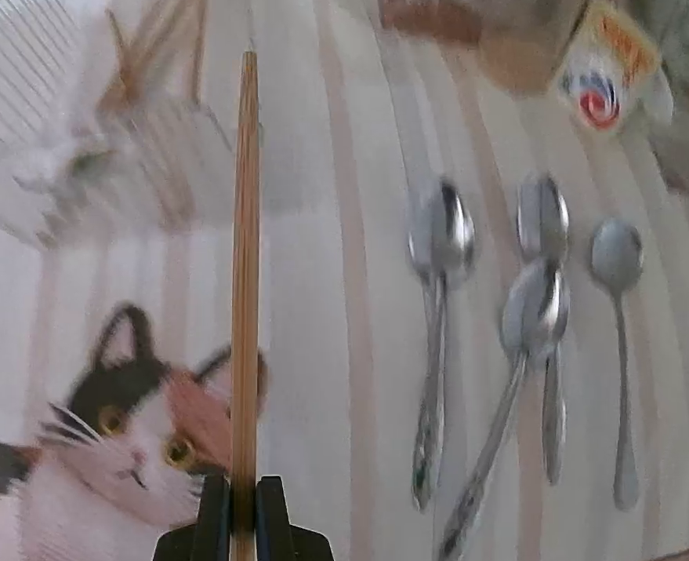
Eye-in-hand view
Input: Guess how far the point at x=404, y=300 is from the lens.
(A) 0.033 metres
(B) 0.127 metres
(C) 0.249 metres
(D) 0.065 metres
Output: (C)
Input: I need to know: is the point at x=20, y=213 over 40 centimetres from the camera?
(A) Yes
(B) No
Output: (B)
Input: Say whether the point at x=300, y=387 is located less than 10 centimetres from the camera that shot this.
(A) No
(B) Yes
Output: (A)
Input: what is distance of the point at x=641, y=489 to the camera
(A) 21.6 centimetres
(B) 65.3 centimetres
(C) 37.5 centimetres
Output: (A)
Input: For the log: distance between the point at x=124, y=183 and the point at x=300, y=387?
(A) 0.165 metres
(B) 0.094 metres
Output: (A)
